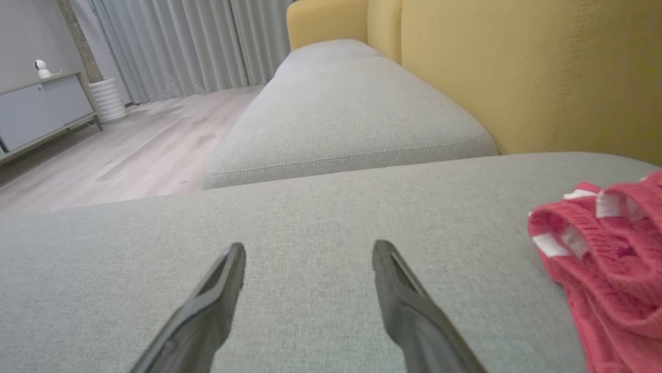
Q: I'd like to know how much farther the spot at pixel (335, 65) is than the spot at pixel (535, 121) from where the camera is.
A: Roughly 75 cm
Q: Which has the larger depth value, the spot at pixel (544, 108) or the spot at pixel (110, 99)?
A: The spot at pixel (110, 99)
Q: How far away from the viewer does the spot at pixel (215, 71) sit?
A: Roughly 350 cm
